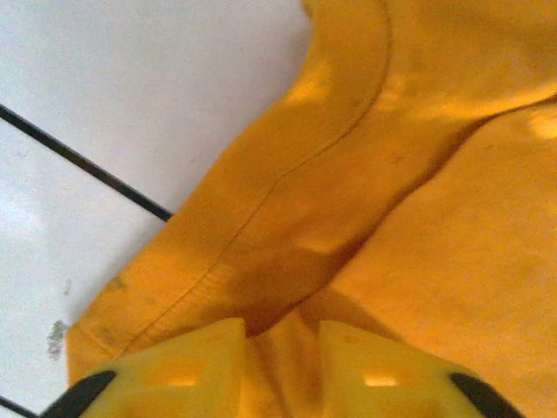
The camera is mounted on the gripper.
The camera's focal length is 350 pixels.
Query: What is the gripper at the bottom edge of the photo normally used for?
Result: Grasping and holding objects
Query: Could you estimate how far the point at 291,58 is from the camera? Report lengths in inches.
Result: About 4.3 in.
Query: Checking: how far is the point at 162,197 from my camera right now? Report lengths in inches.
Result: About 4.6 in.
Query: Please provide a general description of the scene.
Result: A piece of stitched fabric lies in folds across a pale surface marked by dark, straight lines, which resembles a tiled floor. Two yellowish gripper fingers with dark parts at their outer sides extend into view from the bottom edge.
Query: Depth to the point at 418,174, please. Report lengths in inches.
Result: About 4.2 in.
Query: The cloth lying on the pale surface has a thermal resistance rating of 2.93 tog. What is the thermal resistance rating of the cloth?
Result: 2.93 tog
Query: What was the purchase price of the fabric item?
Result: The photo does not show what the fabric item cost, so I cannot tell.
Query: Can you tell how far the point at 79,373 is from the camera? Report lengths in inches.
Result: About 4.5 in.
